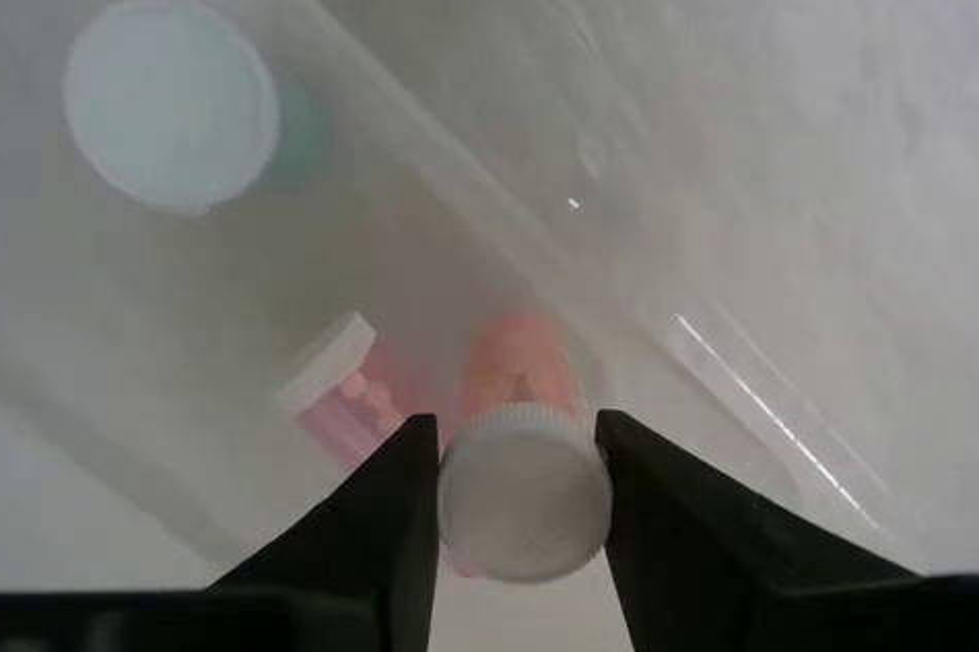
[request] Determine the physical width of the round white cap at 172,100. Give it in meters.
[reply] roughly 0.026 meters
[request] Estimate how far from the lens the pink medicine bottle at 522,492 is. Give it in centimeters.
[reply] roughly 9.6 centimeters
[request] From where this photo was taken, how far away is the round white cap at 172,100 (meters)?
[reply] roughly 0.090 meters
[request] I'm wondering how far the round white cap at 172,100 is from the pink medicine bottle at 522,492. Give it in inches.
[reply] roughly 2.8 inches
